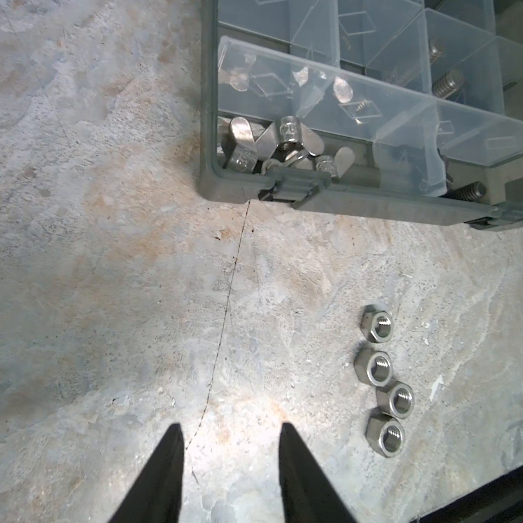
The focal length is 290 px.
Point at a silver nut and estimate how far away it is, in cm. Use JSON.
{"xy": [383, 433], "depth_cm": 20.8}
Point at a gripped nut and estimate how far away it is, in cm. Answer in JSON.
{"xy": [372, 364], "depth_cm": 22.3}
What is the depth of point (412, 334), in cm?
24.2
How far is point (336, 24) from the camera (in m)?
0.177
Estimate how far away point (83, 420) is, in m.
0.165
